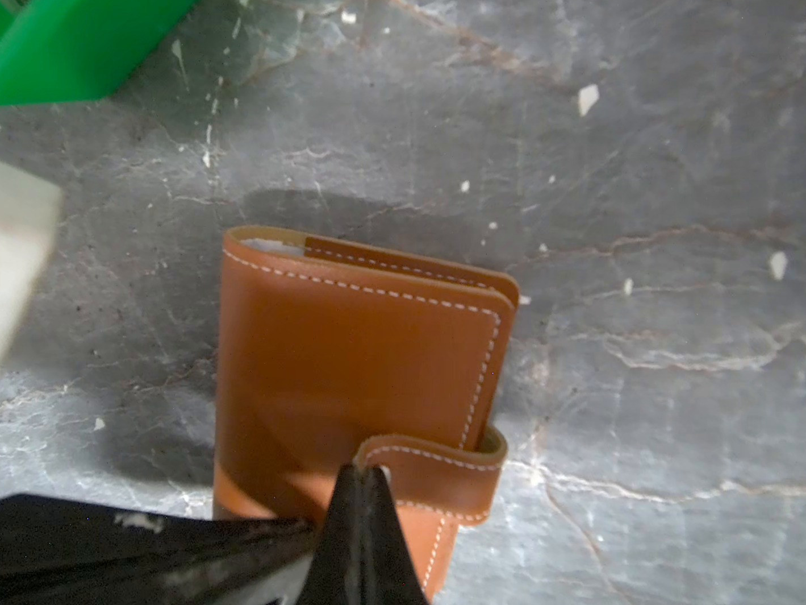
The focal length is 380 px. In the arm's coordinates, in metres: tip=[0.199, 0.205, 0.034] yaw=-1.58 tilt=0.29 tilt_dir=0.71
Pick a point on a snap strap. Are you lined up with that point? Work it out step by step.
Snap strap: pixel (435, 479)
Spot straight below the gripper: (363, 462)
Gap right in the picture ≈ 0.019 m
Gap up in the picture ≈ -0.001 m
Picture right, in the arm's axes = (cos(yaw), sin(yaw)) = (cos(-1.58), sin(-1.58)) = (-0.009, -1.000)
Picture up, in the arm's axes = (-sin(yaw), cos(yaw)) = (1.000, -0.009)
Move = gap right × picture right + gap up × picture up = 0.019 × (-0.009, -1.000) + (-0.001) × (1.000, -0.009) = (-0.001, -0.019) m
Goal = tip + move = (0.199, 0.205) + (-0.001, -0.019) = (0.198, 0.186) m
Length of the move = √((-0.001)² + (-0.019)²) = 0.019 m
Lined up (within 0.02 m)? 0.019 < 0.02, so yes
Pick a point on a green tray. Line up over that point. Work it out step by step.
Green tray: pixel (17, 42)
Spot straight below the gripper: (363, 462)
Gap right in the picture ≈ -0.057 m
Gap up in the picture ≈ 0.091 m
Picture right, in the arm's axes = (cos(yaw), sin(yaw)) = (cos(-1.58), sin(-1.58)) = (-0.009, -1.000)
Picture up, in the arm's axes = (-sin(yaw), cos(yaw)) = (1.000, -0.009)
Move = gap right × picture right + gap up × picture up = -0.057 × (-0.009, -1.000) + 0.091 × (1.000, -0.009) = (0.092, 0.056) m
Goal = tip + move = (0.199, 0.205) + (0.092, 0.056) = (0.291, 0.261) m
Length of the move = √(0.092² + 0.056²) = 0.108 m
Lined up before the move (within 0.02 m)? 0.108 ≥ 0.02, so no
